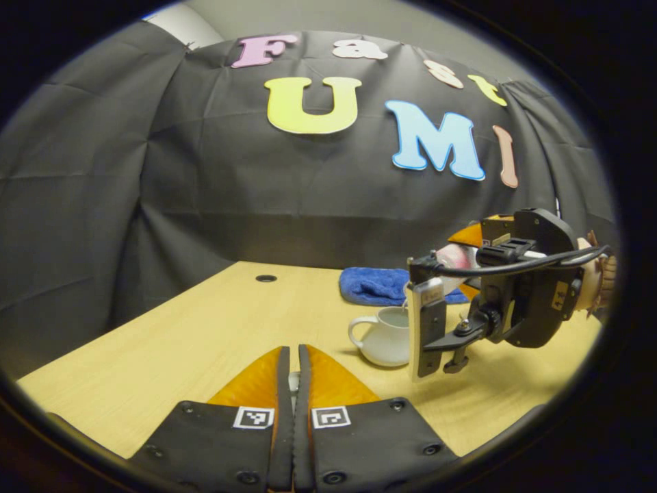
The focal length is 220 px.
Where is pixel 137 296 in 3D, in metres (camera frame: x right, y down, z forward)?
(-0.761, 0.229, 0.610)

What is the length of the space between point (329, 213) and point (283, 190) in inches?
6.44

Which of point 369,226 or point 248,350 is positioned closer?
point 248,350

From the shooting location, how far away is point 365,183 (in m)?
0.660

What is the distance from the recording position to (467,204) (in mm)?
677

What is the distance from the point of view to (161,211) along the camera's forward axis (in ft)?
1.992

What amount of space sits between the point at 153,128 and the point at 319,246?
0.850m

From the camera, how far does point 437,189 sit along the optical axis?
66.8cm

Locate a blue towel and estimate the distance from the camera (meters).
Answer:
(380,284), 0.503 meters

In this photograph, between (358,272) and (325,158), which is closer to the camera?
(358,272)

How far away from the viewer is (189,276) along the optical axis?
0.670 meters

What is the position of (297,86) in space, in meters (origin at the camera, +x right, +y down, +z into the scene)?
(-0.077, -0.664, 0.591)

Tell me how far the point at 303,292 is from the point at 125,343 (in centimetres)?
39.1

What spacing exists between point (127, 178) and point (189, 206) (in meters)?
0.298

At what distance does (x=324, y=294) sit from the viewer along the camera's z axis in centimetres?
49.7

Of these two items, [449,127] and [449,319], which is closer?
[449,319]

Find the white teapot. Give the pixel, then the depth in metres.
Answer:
(384,339), 0.250 metres

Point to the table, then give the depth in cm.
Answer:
[196,329], 27.1 cm

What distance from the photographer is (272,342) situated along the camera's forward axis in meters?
0.279

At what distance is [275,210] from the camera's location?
65.5 centimetres
